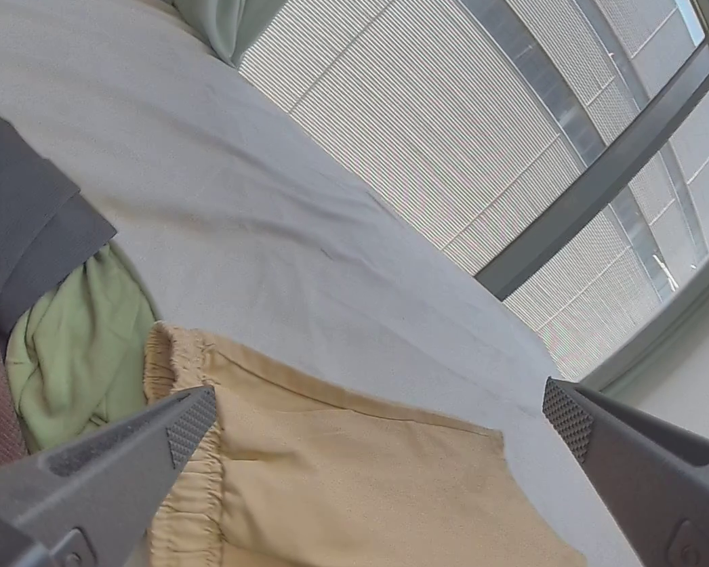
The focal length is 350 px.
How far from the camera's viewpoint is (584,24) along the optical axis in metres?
0.894

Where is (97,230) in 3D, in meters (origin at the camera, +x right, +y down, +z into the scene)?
(-0.160, -0.026, 0.189)

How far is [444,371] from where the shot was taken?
20.52 inches

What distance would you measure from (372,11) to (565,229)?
107.9 centimetres

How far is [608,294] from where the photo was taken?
4.962 ft

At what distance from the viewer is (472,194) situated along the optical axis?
49.54 inches

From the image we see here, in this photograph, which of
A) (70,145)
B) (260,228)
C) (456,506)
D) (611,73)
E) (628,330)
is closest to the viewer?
(70,145)

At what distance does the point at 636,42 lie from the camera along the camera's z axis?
3.053 feet

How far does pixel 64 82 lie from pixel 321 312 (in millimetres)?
372

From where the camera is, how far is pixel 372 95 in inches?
39.47

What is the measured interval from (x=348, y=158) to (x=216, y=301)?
0.947 meters

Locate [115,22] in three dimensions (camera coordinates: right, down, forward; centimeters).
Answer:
(-41.5, -41.5, 41.7)

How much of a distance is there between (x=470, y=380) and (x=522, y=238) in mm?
1027

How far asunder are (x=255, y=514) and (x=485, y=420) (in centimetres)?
44.7

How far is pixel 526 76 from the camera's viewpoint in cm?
100.3

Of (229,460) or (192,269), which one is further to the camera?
(192,269)

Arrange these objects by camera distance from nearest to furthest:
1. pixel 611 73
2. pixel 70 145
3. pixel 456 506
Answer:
1. pixel 70 145
2. pixel 456 506
3. pixel 611 73

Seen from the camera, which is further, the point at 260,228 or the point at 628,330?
the point at 628,330

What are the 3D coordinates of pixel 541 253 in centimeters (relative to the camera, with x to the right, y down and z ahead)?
(74.8, -10.2, 129.8)

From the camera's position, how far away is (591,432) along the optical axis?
0.074 m

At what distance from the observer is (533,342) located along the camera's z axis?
1.294 meters

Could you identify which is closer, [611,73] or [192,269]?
[192,269]

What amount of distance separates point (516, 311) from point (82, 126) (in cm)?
159.7
